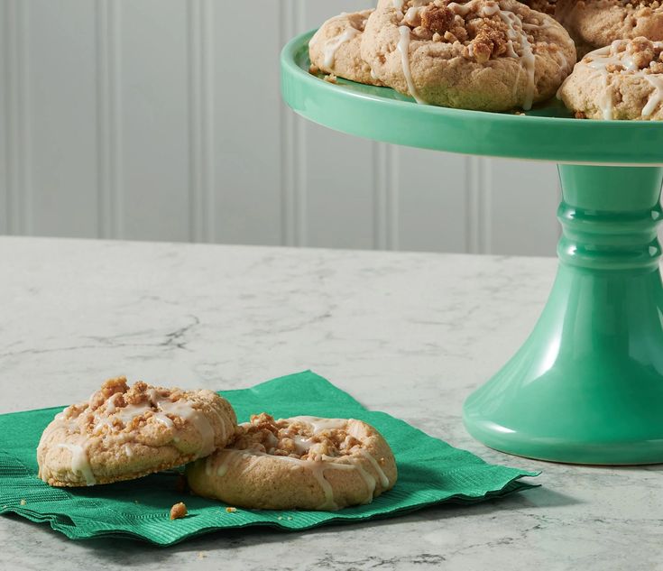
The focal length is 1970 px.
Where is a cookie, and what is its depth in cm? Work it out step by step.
Position in the image: (297, 465)
Endpoints: (187, 473), (394, 460)
Span in pixels = √((394 − 187)² + (473 − 460)²) = 207 px
Physical span ≈ 8.4 cm
Depth = focal length × physical span ÷ span in pixels = 1970 × 8.4 ÷ 207 = 79.9 cm
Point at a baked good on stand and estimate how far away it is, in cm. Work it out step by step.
Position in the image: (342, 48)
Endpoints: (336, 16), (347, 78)
Span in pixels = √((347 − 336)² + (78 − 16)²) = 63 px
Physical span ≈ 2.7 cm
Depth = focal length × physical span ÷ span in pixels = 1970 × 2.7 ÷ 63 = 84.4 cm
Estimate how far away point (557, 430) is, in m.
0.88
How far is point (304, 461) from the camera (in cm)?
79.3
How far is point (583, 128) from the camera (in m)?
0.76
